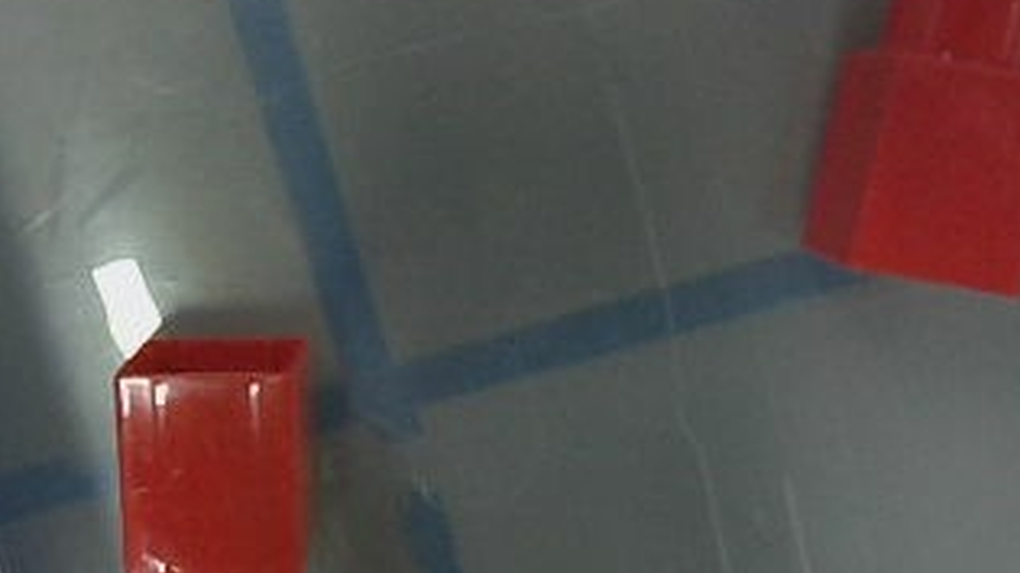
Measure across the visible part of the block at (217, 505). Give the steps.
True span ≈ 3.2 cm
Opposite edges: (121, 505), (312, 505)
Span in the image = 312 - 121 = 191 px
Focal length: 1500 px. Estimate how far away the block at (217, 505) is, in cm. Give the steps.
Depth = focal length · true span / span in the image = 1500 · 3.2 / 191 = 25.1 cm
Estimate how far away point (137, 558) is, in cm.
25.4
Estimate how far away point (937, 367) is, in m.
0.288
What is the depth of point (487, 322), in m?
0.285
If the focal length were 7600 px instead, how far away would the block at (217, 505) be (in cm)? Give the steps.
Depth = focal length · true span / span in the image = 7600 · 3.2 / 191 = 127.3 cm
